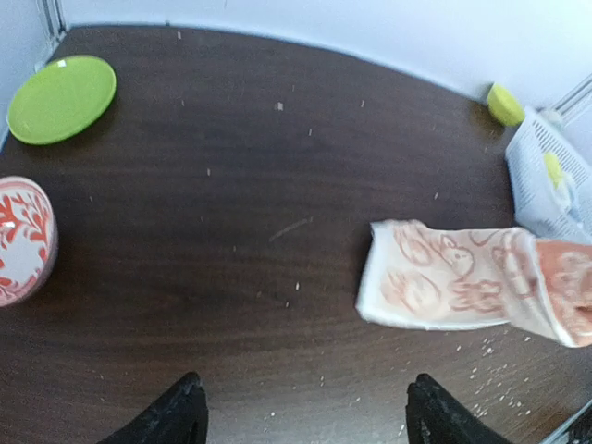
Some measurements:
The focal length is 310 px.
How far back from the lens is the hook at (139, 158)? I can't spot any hook.
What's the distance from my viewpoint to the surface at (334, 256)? 330 mm.
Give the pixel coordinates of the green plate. (61, 97)
